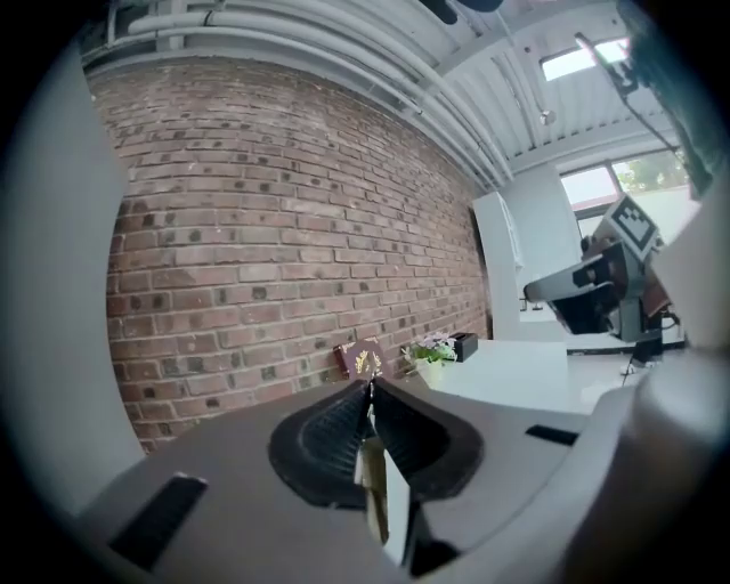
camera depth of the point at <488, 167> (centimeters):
153.9
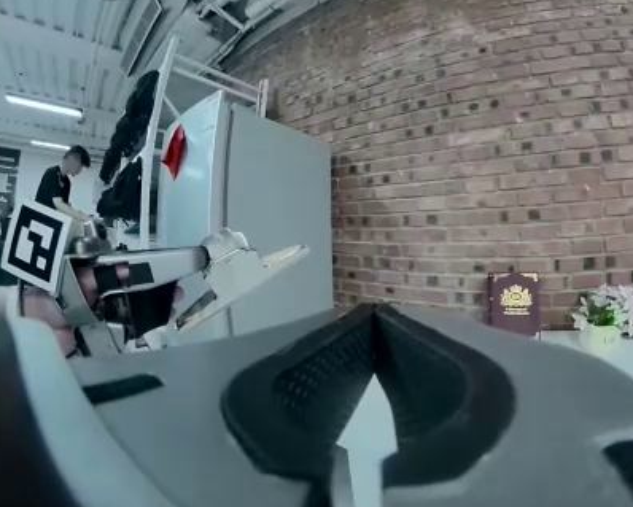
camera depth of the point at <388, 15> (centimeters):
75.6
